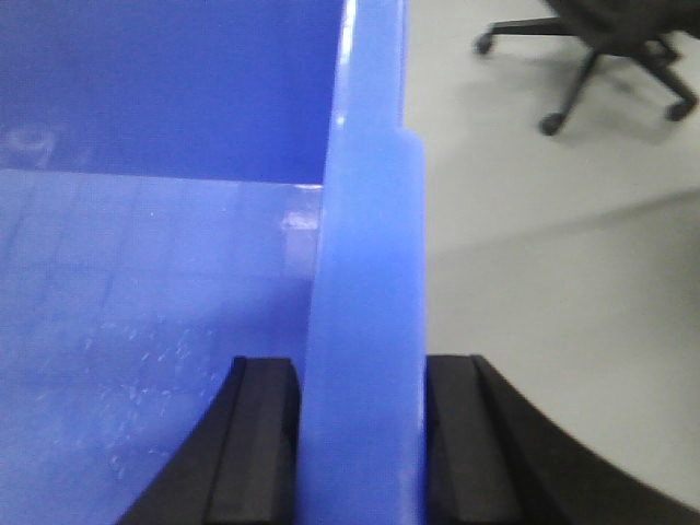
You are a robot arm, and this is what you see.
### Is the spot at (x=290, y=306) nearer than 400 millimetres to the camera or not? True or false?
true

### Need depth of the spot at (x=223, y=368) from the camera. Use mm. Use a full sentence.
Measured from the camera, the spot at (x=223, y=368) is 268 millimetres away.

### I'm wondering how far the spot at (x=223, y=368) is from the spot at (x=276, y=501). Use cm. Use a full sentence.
The actual distance between the spot at (x=276, y=501) and the spot at (x=223, y=368) is close to 19.9 centimetres.

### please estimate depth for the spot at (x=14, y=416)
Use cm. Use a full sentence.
Measured from the camera, the spot at (x=14, y=416) is 25.6 centimetres away.

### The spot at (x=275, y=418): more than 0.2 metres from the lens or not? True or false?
false

